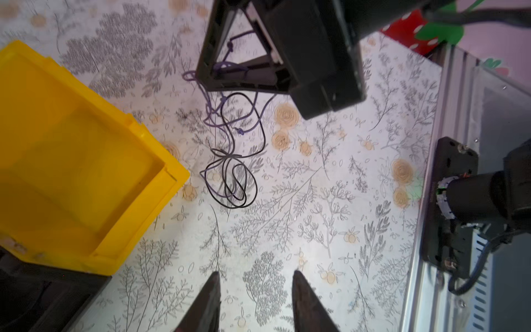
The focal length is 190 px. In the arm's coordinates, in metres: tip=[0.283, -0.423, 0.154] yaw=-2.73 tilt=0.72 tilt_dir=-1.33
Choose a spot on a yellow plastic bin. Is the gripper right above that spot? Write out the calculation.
Yellow plastic bin: at (91, 178)
Where the gripper would land: (242, 243)
Error right in the image ≈ -0.176 m
Error up in the image ≈ 0.071 m
Image right, in the arm's axes = (cos(yaw), sin(yaw)) = (cos(-2.73), sin(-2.73)) = (-0.916, -0.400)
Image up, in the arm's axes = (-sin(yaw), cos(yaw)) = (0.400, -0.916)
Move = error right × image right + error up × image up = -0.176 × (-0.916, -0.400) + 0.071 × (0.400, -0.916) = (0.190, 0.005) m
Goal = tip + move = (0.283, -0.423) + (0.190, 0.005) = (0.473, -0.418) m
Length of the move = √(0.190² + 0.005²) = 0.190 m
Lined up (within 0.02 m)? 0.190 ≥ 0.02, so no
